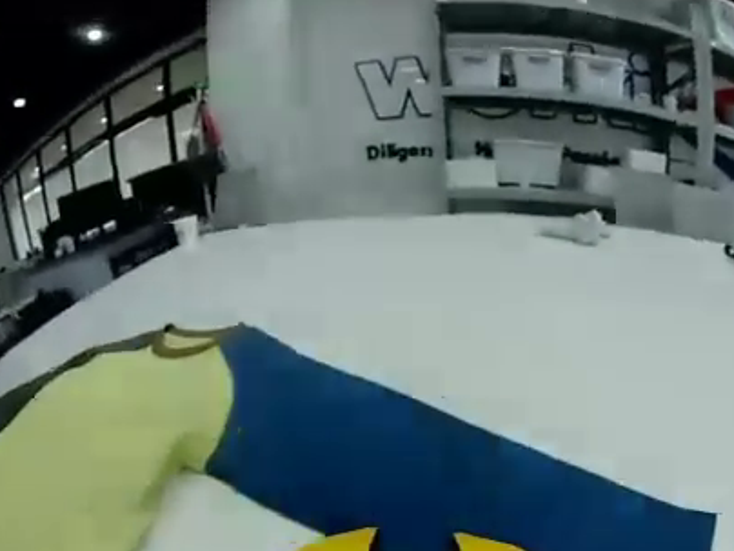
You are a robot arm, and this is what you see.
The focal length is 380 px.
**Question:** Point (231, 133) is how far from the camera? A rough figure will do.
**Answer:** Roughly 255 centimeters.

**Question:** Find the distance between point (509, 170) and the camera. A rough figure will do.
**Answer:** Its depth is about 204 centimeters.

**Question:** Range to point (375, 491)? A rough figure will do.
**Answer:** The depth is 20 centimeters.

**Question:** What's the depth to point (222, 377)? A rough figure will do.
**Answer:** 33 centimeters, roughly.

**Question:** How far from the camera would you say point (211, 351) is? A rough figure will do.
**Answer:** Approximately 38 centimeters.

